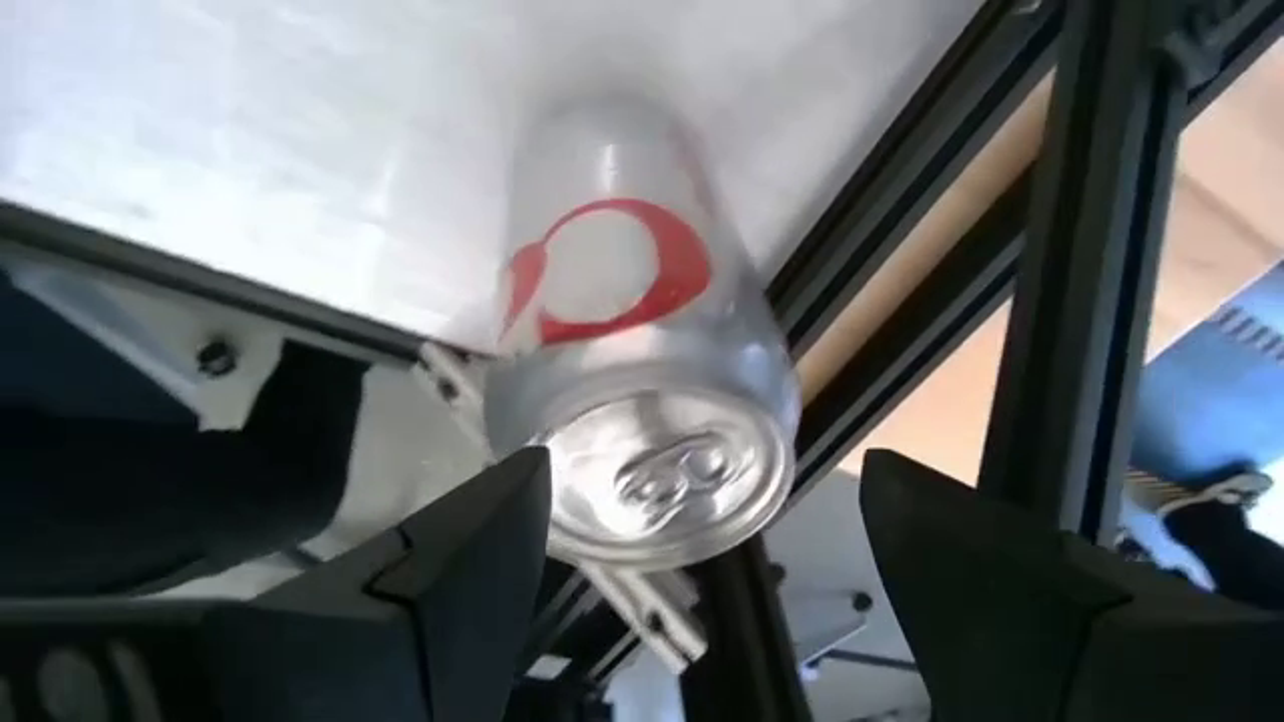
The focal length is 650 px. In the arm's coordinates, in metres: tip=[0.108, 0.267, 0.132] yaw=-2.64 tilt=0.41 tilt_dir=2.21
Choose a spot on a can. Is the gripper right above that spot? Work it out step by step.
Can: at (638, 378)
Where the gripper would land: (707, 439)
Error right in the picture ≈ -0.012 m
Error up in the picture ≈ 0.013 m
Picture right, in the arm's axes = (cos(yaw), sin(yaw)) = (cos(-2.64), sin(-2.64)) = (-0.877, -0.481)
Picture up, in the arm's axes = (-sin(yaw), cos(yaw)) = (0.481, -0.877)
Move = error right × picture right + error up × picture up = -0.012 × (-0.877, -0.481) + 0.013 × (0.481, -0.877) = (0.017, -0.006) m
New position = tip + move = (0.108, 0.267) + (0.017, -0.006) = (0.125, 0.261) m
Distance to move = √(0.017² + (-0.006)²) = 0.018 m
Lined up (within 0.02 m)? 0.018 < 0.02, so yes
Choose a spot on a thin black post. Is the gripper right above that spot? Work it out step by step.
Thin black post: at (743, 684)
Where the gripper would land: (707, 439)
Error right in the picture ≈ 0.015 m
Error up in the picture ≈ -0.098 m
Picture right, in the arm's axes = (cos(yaw), sin(yaw)) = (cos(-2.64), sin(-2.64)) = (-0.877, -0.481)
Picture up, in the arm's axes = (-sin(yaw), cos(yaw)) = (0.481, -0.877)
Move = error right × picture right + error up × picture up = 0.015 × (-0.877, -0.481) + (-0.098) × (0.481, -0.877) = (-0.060, 0.079) m
New position = tip + move = (0.108, 0.267) + (-0.060, 0.079) = (0.048, 0.346) m
Distance to move = √((-0.060)² + 0.079²) = 0.099 m
Lined up (within 0.02 m)? 0.099 ≥ 0.02, so no
